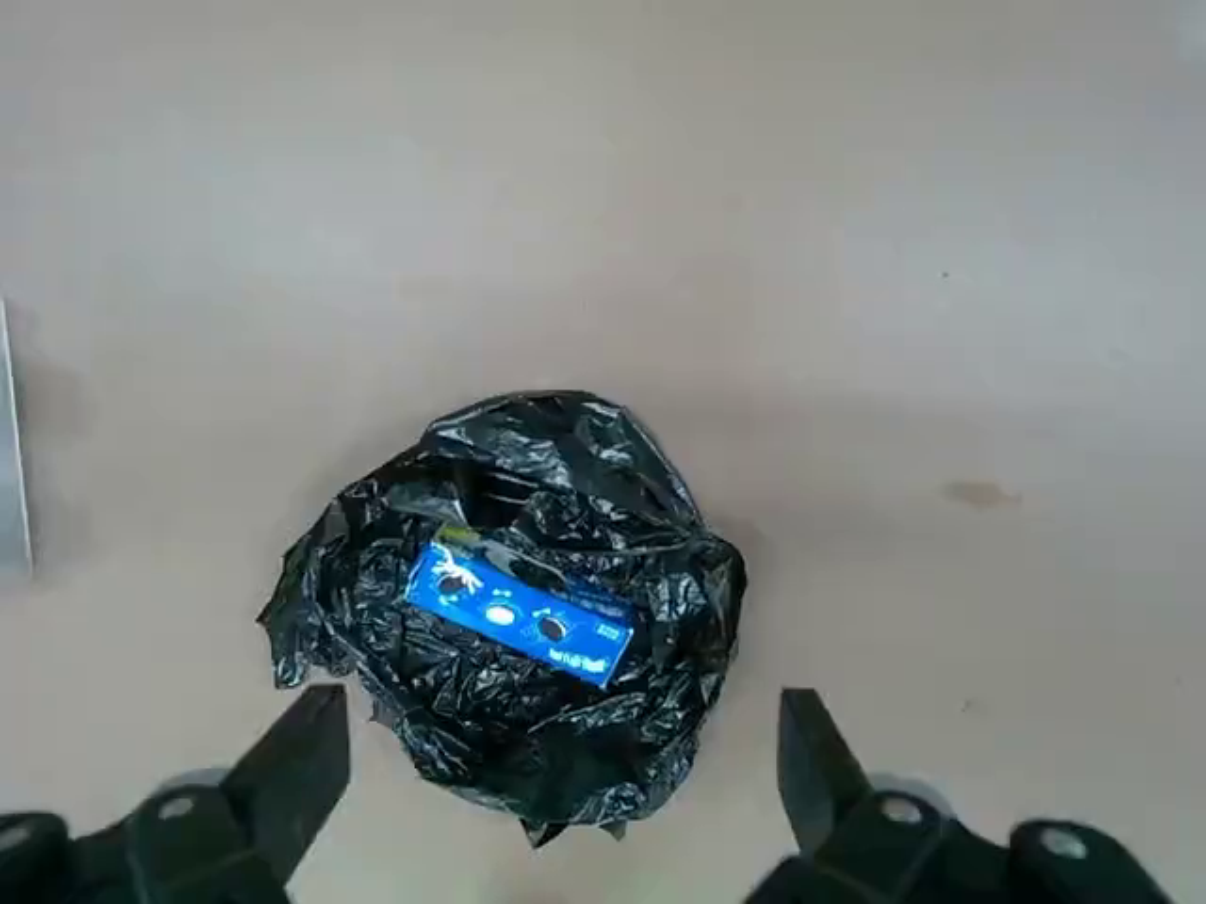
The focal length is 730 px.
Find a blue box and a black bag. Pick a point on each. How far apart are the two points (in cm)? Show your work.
Blue box: pixel (455, 584), depth ~ 56.5 cm
Black bag: pixel (554, 475), depth ~ 51.4 cm
Difference across the image ~ 11.8 cm
Depth difference = 56.5 - 51.4 = 5.1 cm
Distance = sqrt(difference across the image**2 + depth difference**2) = sqrt(11.8**2 + 5.1**2) = 12.9 cm
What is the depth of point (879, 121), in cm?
57.2
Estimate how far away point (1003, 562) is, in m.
0.65
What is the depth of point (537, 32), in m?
0.55
